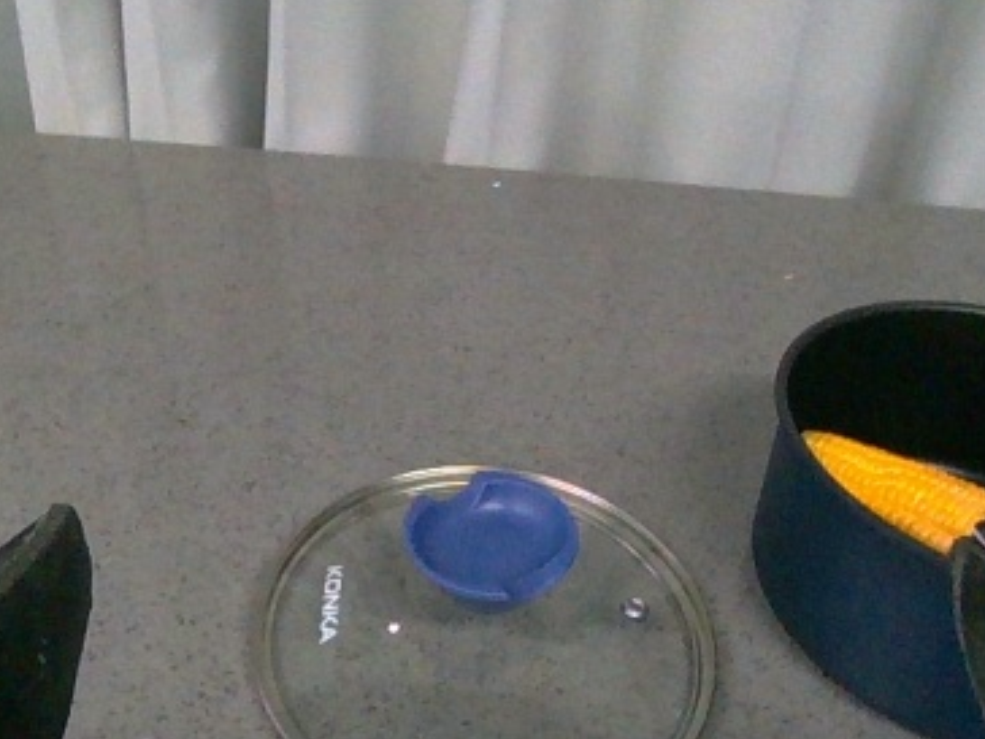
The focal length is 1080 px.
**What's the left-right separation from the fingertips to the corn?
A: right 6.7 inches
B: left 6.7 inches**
A

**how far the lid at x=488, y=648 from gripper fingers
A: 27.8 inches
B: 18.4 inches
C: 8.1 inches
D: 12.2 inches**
D

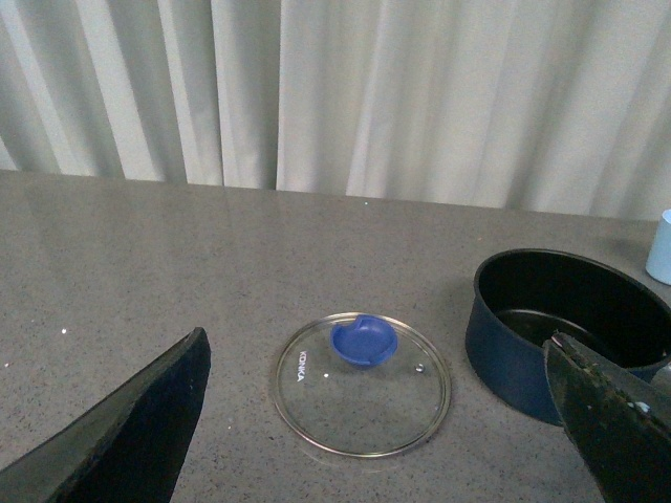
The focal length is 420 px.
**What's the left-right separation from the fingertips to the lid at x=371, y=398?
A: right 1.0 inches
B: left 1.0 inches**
A

